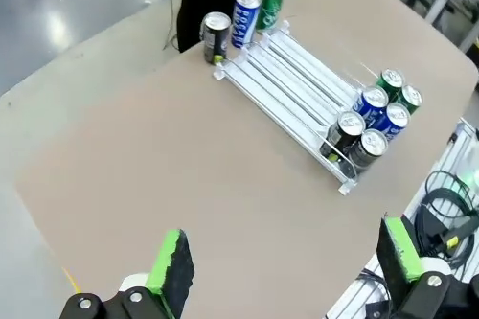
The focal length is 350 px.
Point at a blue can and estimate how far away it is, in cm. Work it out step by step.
Position in the image: (392, 122)
Endpoints: (382, 133), (404, 107)
Apparent size = √((404 − 382)² + (133 − 107)²) = 34 px
Physical size ≈ 6.4 cm
Distance from the camera = focal length × physical size / apparent size = 350 × 6.4 / 34 = 65.9 cm
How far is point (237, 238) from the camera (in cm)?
59.4
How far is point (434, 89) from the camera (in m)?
0.872
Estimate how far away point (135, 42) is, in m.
1.899
